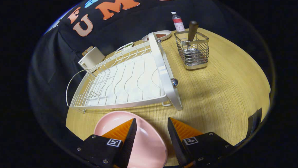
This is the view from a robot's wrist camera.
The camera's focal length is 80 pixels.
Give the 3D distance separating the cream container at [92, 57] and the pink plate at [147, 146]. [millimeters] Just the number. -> 675
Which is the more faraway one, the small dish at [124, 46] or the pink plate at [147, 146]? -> small dish
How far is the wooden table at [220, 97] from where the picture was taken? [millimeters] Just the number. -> 130
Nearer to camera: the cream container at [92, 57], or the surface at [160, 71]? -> surface at [160, 71]
